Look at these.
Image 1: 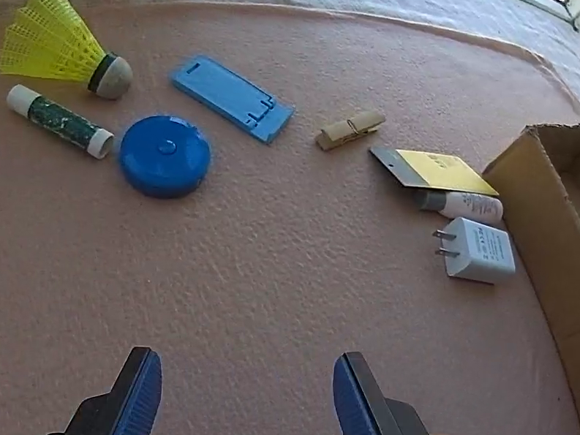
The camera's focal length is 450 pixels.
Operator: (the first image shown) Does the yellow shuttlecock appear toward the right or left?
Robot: Left.
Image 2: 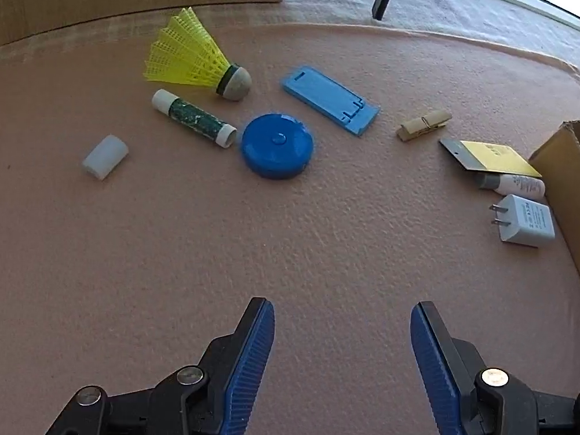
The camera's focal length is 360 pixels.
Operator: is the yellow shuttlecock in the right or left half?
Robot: Left.
